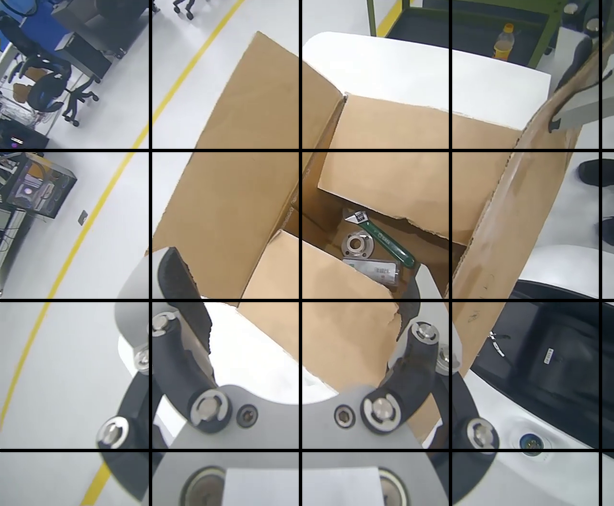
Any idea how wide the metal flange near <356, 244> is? 5.5 centimetres
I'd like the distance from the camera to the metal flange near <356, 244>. 39.0 centimetres
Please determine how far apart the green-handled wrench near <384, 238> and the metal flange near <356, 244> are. 4.9 centimetres
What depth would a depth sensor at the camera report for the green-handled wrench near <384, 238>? 35.8 centimetres
